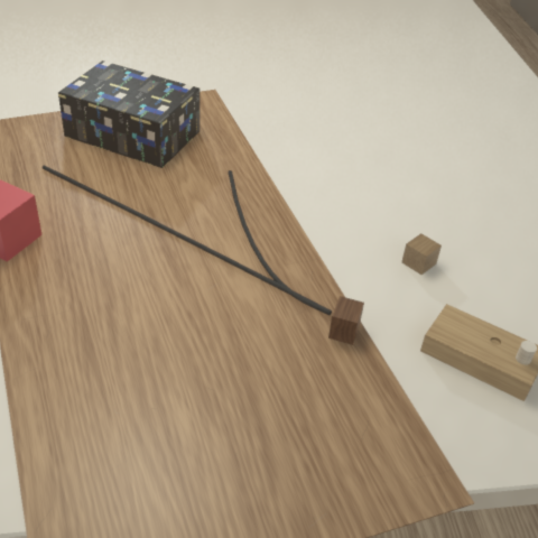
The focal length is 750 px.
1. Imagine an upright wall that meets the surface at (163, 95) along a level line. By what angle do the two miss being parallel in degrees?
About 90°
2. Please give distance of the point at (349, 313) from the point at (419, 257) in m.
About 0.119 m
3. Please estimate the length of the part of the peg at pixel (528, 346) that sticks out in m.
About 0.016 m
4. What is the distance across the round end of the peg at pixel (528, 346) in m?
About 0.012 m
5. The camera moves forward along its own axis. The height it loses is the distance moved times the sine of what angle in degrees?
About 42°
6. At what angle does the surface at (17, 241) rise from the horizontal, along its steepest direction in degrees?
About 90°
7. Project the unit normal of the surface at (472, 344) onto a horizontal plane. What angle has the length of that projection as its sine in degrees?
About 0°
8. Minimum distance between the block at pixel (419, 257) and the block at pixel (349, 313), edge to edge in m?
About 0.098 m
